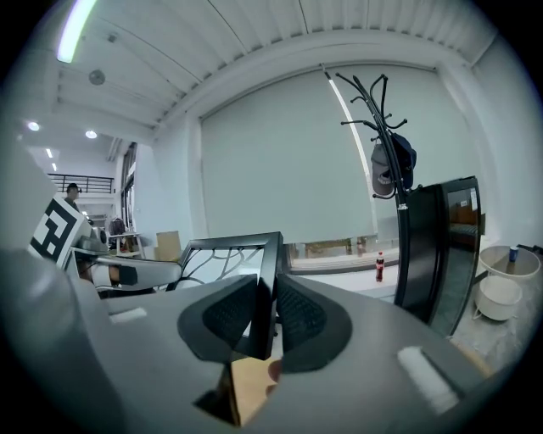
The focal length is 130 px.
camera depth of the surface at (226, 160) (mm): 1294
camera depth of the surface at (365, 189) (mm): 861
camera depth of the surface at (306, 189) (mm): 1025
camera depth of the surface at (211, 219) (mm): 1390
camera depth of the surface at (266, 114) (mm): 1121
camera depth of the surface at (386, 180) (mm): 482
